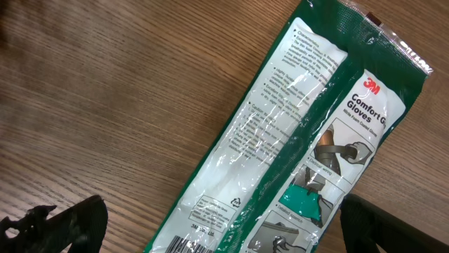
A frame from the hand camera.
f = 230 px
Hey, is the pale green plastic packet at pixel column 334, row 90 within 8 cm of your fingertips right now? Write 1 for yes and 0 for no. 0
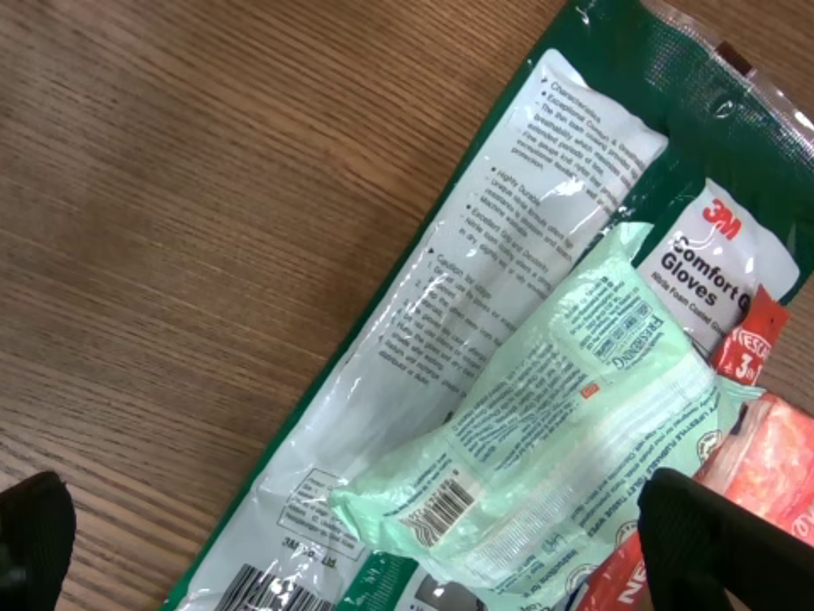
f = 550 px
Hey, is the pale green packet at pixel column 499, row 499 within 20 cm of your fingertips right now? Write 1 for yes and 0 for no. 1
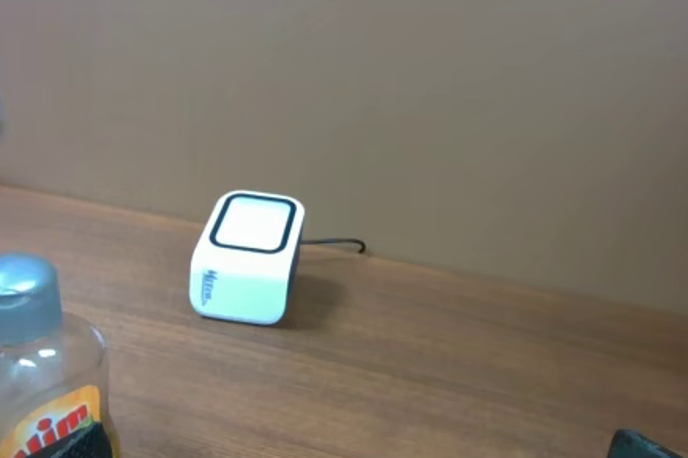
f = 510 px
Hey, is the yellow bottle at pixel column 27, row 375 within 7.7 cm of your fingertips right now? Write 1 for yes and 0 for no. 0
